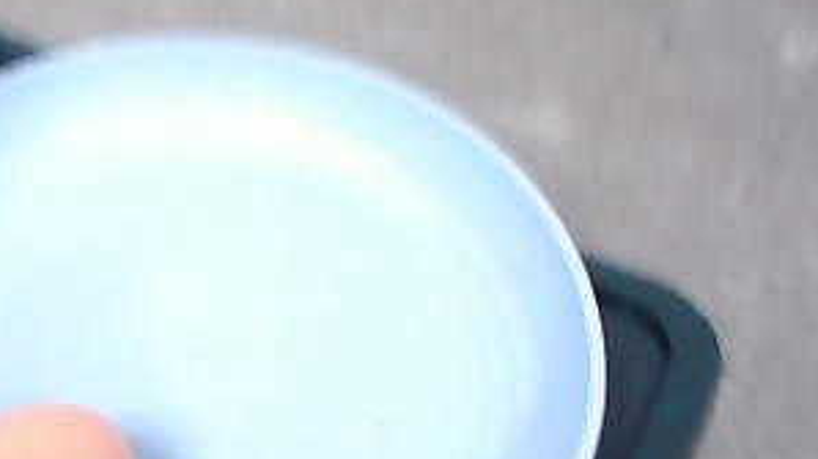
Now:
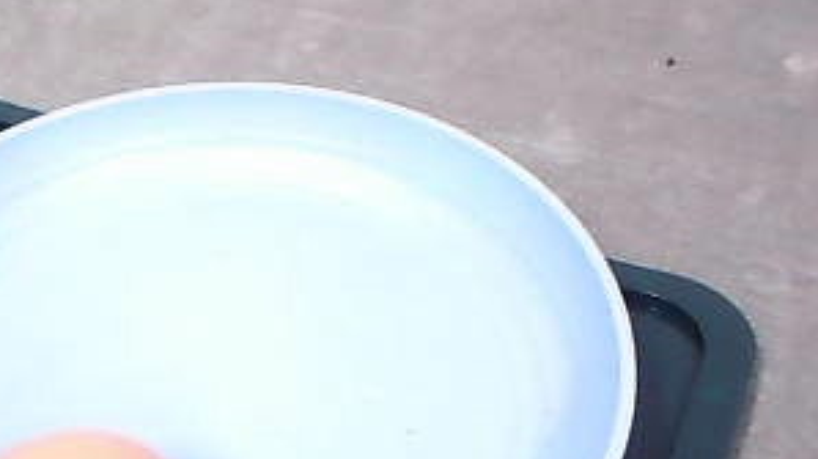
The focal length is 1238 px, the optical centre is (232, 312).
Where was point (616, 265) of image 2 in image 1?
[593, 266]
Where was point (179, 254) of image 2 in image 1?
[168, 217]
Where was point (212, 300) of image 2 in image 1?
[199, 270]
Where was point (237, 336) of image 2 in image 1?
[221, 310]
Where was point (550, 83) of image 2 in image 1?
[547, 53]
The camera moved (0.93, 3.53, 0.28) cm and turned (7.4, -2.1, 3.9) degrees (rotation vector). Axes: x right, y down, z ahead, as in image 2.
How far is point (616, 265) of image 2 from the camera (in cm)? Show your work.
In image 1: (593, 266)
Lens distortion: small
With the camera's turn undone = (593, 266) rotated by (-7.4, 2.1, -3.9) degrees = (645, 400)
Parallax in y = 400 - 265 = 135 px
Pixels from centre = 400 - 312 = 88 px
Depth = (focal length * move down - pixels from centre * move ahead) / parallax = (1238 * 3.53 - 88 * 0.28) / 135 = (4370.14 - 24.64) / 135 = 4345.5 / 135 = 32.2 cm
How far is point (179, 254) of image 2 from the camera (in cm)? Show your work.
In image 1: (168, 217)
Lens distortion: small
With the camera's turn undone = (168, 217) rotated by (-7.4, 2.1, -3.9) degrees = (213, 380)
Parallax in y = 380 - 254 = 126 px
Pixels from centre = 380 - 312 = 68 px
Depth = (focal length * move down - pixels from centre * move ahead) / parallax = (1238 * 3.53 - 68 * 0.28) / 126 = (4370.14 - 19.04) / 126 = 4351.1 / 126 = 34.5 cm
